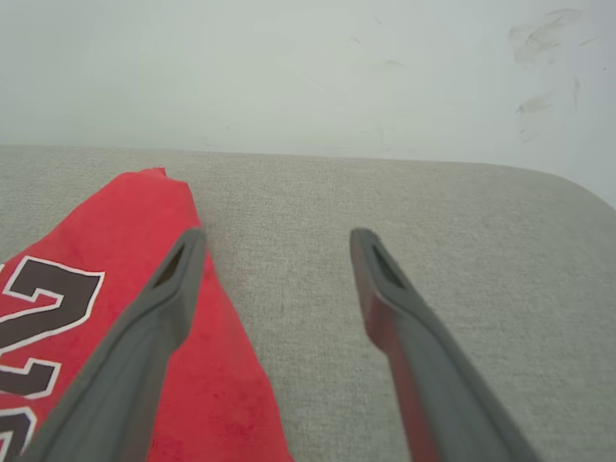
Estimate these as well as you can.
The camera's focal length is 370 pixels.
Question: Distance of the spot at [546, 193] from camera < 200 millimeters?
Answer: nope

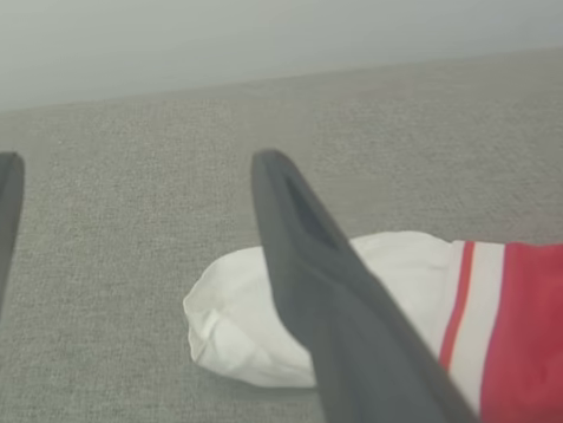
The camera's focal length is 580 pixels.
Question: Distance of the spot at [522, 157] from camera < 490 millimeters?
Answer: yep

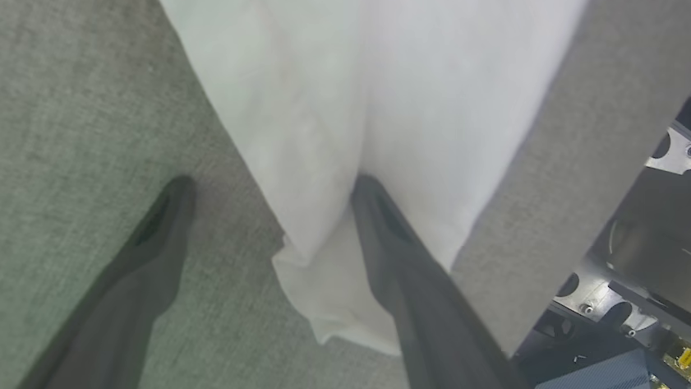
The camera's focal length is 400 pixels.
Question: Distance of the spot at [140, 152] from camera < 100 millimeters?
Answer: yep

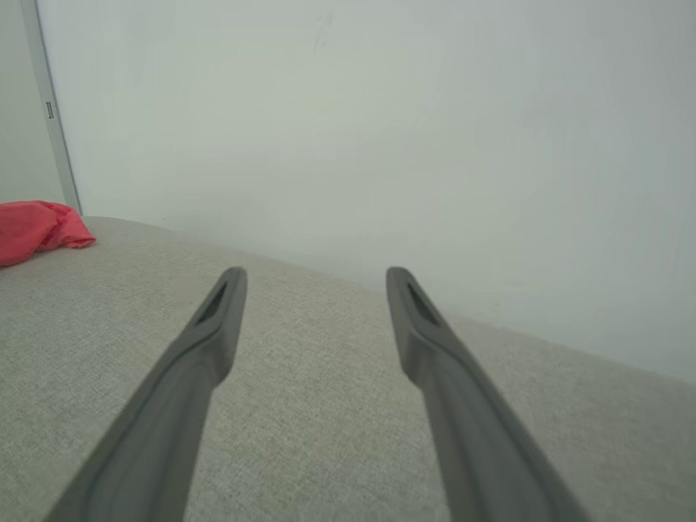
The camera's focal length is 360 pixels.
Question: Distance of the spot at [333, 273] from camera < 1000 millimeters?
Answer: yep

